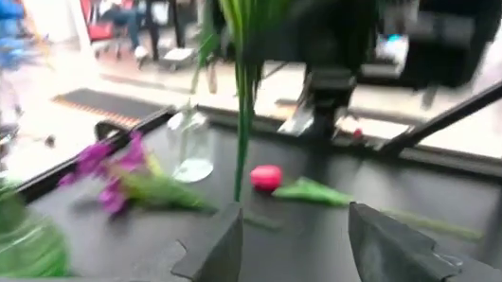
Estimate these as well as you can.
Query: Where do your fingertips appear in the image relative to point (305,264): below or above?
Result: above
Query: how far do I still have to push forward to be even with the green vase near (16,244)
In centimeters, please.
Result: 15.0 centimeters
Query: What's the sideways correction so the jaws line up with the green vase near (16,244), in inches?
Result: 10.0 inches left
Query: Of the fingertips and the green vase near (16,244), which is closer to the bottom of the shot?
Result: the green vase near (16,244)
